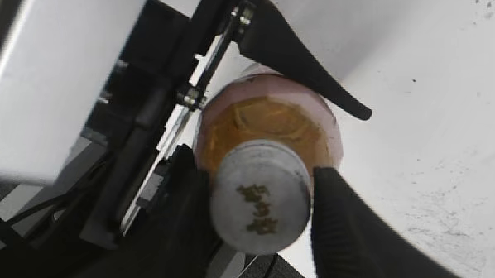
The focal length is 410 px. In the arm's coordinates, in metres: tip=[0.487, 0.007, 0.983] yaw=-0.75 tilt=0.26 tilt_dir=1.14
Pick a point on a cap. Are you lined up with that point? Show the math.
Cap: at (259, 197)
Where the gripper would land: (262, 200)
Error right in the image ≈ -0.001 m
Error up in the image ≈ 0.005 m
Image right, in the arm's axes = (cos(yaw), sin(yaw)) = (cos(-0.75), sin(-0.75)) = (0.732, -0.682)
Image up, in the arm's axes = (-sin(yaw), cos(yaw)) = (0.682, 0.732)
Move = error right × image right + error up × image up = -0.001 × (0.732, -0.682) + 0.005 × (0.682, 0.732) = (0.003, 0.004) m
Goal = tip + move = (0.487, 0.007) + (0.003, 0.004) = (0.490, 0.011) m
Length of the move = √(0.003² + 0.004²) = 0.005 m
Lined up (within 0.02 m)? 0.005 < 0.02, so yes
